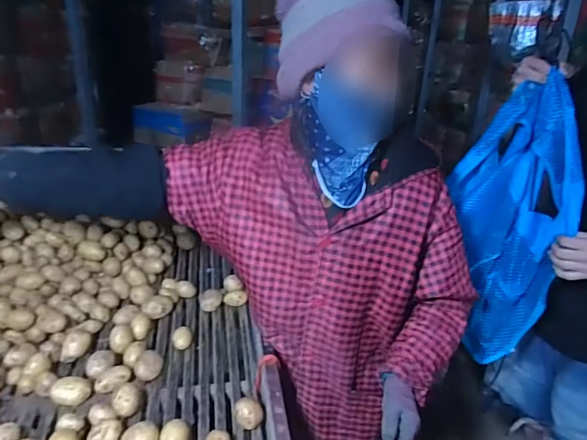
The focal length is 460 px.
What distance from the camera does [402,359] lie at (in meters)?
0.829

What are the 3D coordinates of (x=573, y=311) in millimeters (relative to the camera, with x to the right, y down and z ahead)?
(600, 196, 975)

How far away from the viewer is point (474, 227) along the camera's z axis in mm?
1009

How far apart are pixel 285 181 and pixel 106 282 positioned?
0.584m

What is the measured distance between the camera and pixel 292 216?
2.570 ft

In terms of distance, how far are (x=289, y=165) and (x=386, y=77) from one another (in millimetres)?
220

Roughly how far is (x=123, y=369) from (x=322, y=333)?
38.8 cm

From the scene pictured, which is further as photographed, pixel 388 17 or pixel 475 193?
pixel 475 193

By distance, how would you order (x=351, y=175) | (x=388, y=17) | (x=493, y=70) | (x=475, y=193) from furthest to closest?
(x=493, y=70), (x=475, y=193), (x=351, y=175), (x=388, y=17)

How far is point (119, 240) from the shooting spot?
1183 mm

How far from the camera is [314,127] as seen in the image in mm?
736

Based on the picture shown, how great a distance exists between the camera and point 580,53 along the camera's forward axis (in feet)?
5.638

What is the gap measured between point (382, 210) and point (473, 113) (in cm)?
188.2

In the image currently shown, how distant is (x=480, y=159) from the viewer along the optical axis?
0.942 meters

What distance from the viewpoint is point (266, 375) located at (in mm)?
872

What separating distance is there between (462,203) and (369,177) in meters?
0.317

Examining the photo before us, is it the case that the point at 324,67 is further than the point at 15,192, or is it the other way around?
the point at 15,192

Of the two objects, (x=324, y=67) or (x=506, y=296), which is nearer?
(x=324, y=67)

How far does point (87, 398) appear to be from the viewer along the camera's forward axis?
85.6 cm

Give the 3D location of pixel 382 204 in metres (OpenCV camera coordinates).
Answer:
(0.151, -0.027, 0.772)

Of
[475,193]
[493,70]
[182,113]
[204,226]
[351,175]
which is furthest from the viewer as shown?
[182,113]

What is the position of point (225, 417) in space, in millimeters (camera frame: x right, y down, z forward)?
(-124, 364, 851)

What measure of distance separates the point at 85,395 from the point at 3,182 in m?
0.406
